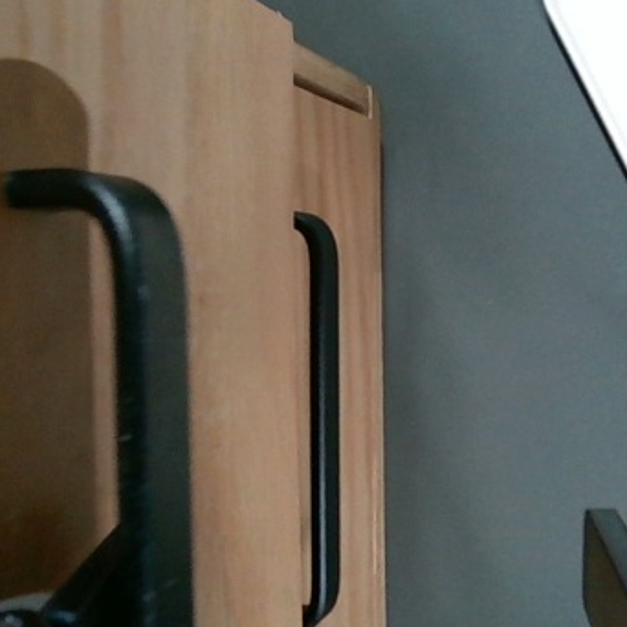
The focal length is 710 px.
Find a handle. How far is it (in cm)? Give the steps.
Position in the image: (312, 226)
Edge pixels: (315, 216), (324, 616)
Span in the image = sqrt((324 - 315)**2 + (616 - 216)**2) = 400 px
True span ~ 16.0 cm
Depth = focal length * true span / span in the image = 710 * 16.0 / 400 = 28.4 cm
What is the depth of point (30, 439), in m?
0.146
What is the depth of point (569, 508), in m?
0.376
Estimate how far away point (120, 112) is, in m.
0.182
